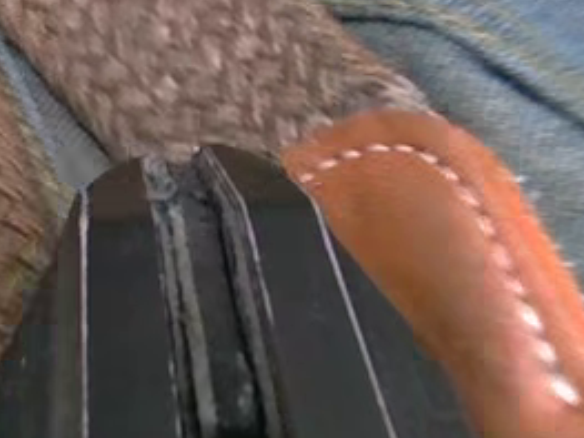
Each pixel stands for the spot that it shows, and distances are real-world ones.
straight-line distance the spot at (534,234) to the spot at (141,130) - 0.042 m
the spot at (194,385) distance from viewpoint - 0.063 m
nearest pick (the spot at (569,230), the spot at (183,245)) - The spot at (183,245)
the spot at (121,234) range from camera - 0.071 m
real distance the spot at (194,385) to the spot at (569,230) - 0.052 m
